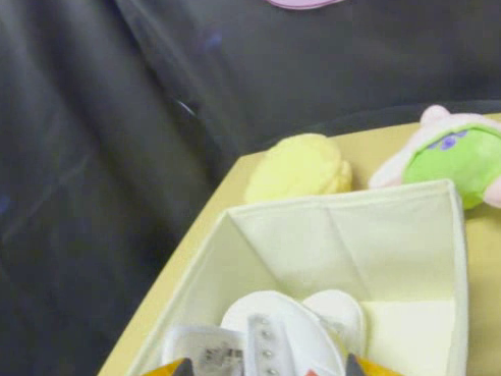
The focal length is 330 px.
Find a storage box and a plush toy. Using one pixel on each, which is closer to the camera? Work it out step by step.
Storage box: at (373, 244), depth ≈ 25.6 cm
Plush toy: at (299, 170), depth ≈ 43.1 cm
Compare the depths: 25.6 < 43.1
Closer to the camera: storage box
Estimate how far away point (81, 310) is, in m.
0.571
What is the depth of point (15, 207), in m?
0.493
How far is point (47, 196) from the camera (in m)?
0.545
